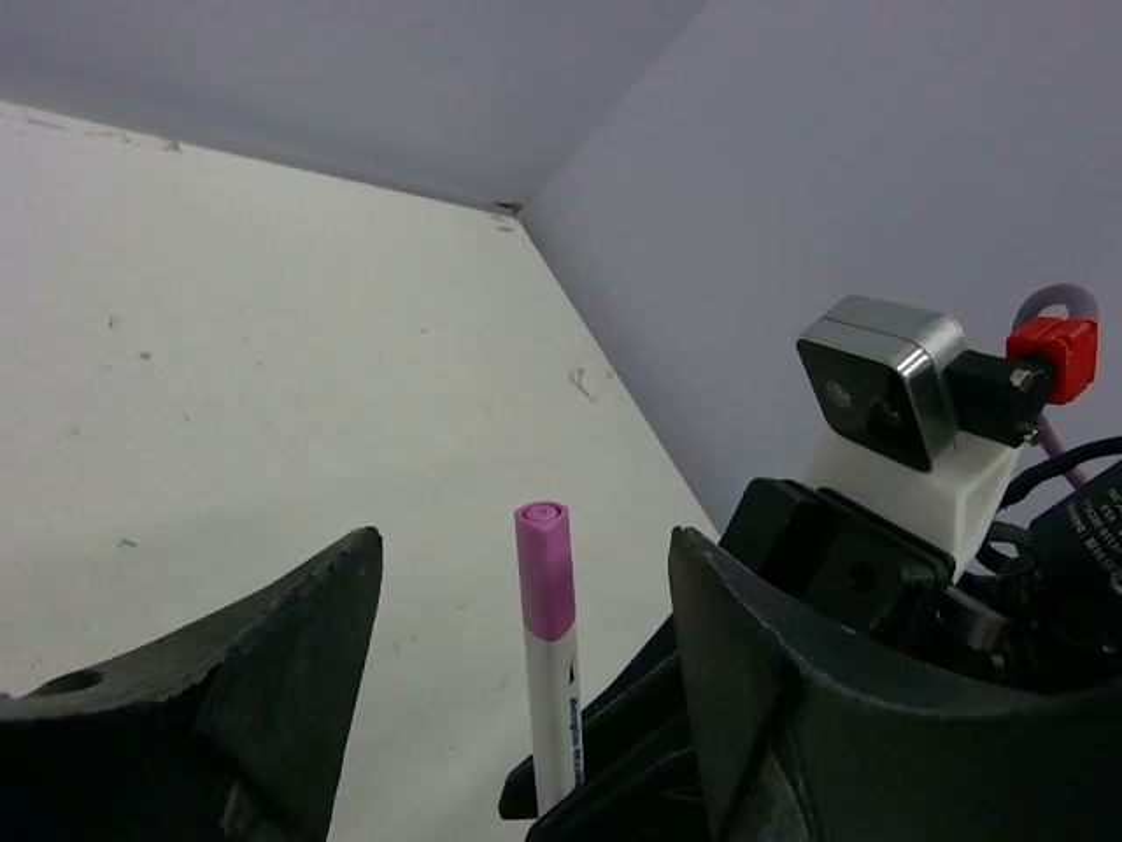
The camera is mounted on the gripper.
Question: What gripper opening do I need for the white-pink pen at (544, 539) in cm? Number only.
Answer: 1.2

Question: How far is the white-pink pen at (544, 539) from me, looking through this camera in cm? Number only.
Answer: 14.8

